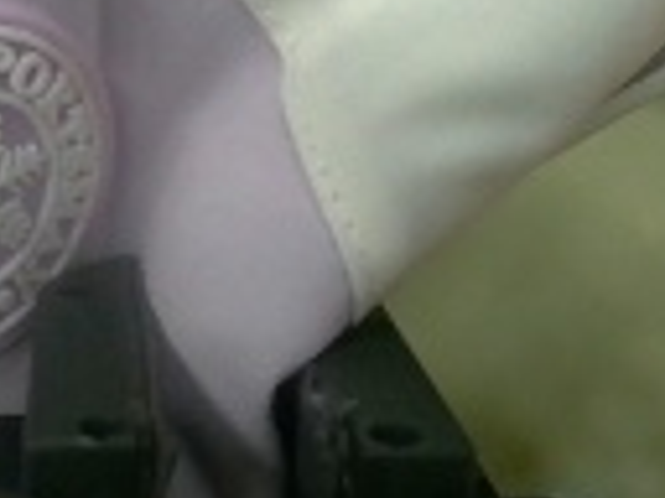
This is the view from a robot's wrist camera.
Prompt: Checking: how far is the point at (x=537, y=225) from my camera right now (cm)? A rough figure will do. Tell me briefly.
Response: The point at (x=537, y=225) is at a depth of 23 cm.

Prompt: What's the depth of the point at (x=345, y=90) in this frame (cm)? A rough figure will do. Tell me briefly.
Response: The camera sees the point at (x=345, y=90) at a depth of 9 cm.

Prompt: what depth is the point at (x=283, y=427) at
Answer in cm. A rough figure will do. Tell me briefly.
Response: In camera coordinates, the point at (x=283, y=427) has a depth of 10 cm.

Prompt: what is distance of the point at (x=75, y=116) to the camera
Answer in cm. A rough figure will do. Tell me briefly.
Response: The depth of the point at (x=75, y=116) is 9 cm.

Prompt: what is distance of the point at (x=662, y=376) to the camera
Answer in cm. A rough figure will do. Tell me briefly.
Response: Looking through the camera, the point at (x=662, y=376) is about 21 cm away.

Prompt: What's the range from the camera to the point at (x=189, y=54) (cm)? A rough figure will do. Tell me briefly.
Response: The estimated depth of the point at (x=189, y=54) from the camera is 9 cm.

Prompt: Checking: how far is the point at (x=236, y=106) from my camera right now (cm)? A rough figure will do. Tell me briefly.
Response: Seen from the camera, the point at (x=236, y=106) lies at a depth of 9 cm.

Prompt: Roughly how far is the point at (x=189, y=54) from the point at (x=662, y=376) in the actual scene (cm)? A rough figure will do. Tell me briefly.
Response: distance from the point at (x=189, y=54) to the point at (x=662, y=376) is roughly 14 cm

